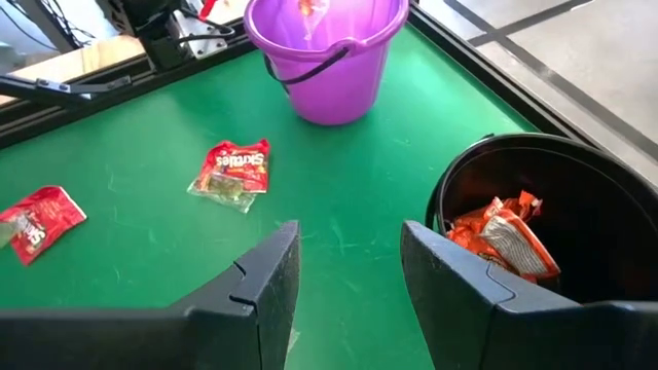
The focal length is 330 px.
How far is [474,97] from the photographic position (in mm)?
434

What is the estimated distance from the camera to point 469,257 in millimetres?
79

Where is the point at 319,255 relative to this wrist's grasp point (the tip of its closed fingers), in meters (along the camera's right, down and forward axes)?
(-0.018, 0.054, 0.227)

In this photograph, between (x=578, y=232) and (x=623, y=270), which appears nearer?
(x=623, y=270)

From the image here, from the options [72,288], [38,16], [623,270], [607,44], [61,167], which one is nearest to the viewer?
[623,270]

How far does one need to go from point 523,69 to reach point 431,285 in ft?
6.24

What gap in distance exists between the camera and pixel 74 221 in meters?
0.38

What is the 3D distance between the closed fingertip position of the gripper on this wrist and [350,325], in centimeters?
21.8

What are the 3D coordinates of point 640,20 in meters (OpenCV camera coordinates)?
(1.642, -0.854, 1.743)

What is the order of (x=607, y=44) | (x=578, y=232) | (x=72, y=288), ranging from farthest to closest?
(x=607, y=44) > (x=72, y=288) > (x=578, y=232)

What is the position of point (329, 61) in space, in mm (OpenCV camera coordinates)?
(2, -108, 297)

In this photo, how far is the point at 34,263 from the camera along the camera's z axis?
0.36 metres

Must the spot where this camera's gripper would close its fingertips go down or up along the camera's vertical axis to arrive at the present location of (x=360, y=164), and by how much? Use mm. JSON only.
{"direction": "up", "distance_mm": 40}

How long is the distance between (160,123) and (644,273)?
517mm

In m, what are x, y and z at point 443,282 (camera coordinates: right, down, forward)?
(0.027, 0.023, 0.077)

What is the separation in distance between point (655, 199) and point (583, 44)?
197.0 cm

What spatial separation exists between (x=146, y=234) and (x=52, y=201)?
134 millimetres

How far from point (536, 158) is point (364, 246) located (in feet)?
0.56

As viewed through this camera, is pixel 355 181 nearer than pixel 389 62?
Yes

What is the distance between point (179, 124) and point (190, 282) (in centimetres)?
22.6

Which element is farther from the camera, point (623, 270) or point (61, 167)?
point (61, 167)

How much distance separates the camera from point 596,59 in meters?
1.62

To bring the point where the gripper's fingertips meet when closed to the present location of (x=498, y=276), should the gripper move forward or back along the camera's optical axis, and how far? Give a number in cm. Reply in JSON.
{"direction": "back", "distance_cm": 4.0}

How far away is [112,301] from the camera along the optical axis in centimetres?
32.8

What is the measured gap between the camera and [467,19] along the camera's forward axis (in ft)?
6.20

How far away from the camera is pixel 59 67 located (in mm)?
556

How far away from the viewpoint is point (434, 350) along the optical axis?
84mm
